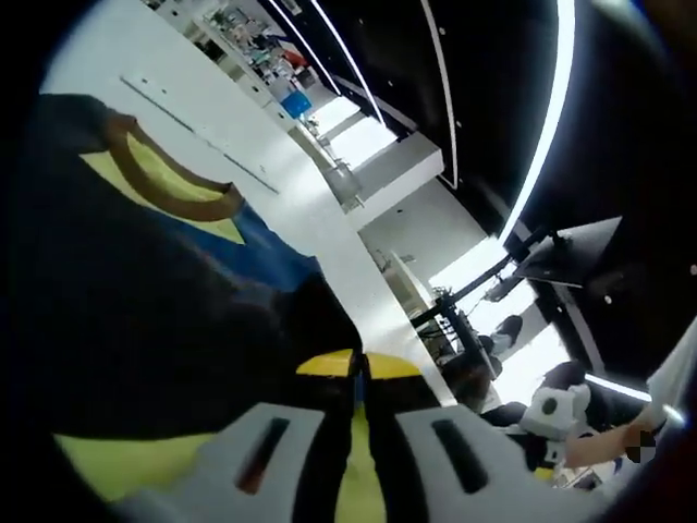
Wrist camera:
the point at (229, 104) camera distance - 0.35 metres.
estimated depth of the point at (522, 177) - 2.57 metres.
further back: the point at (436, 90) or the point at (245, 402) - The point at (436, 90).
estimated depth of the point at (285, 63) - 4.06 metres.
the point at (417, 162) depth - 4.09 metres.
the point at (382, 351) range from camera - 0.30 metres.
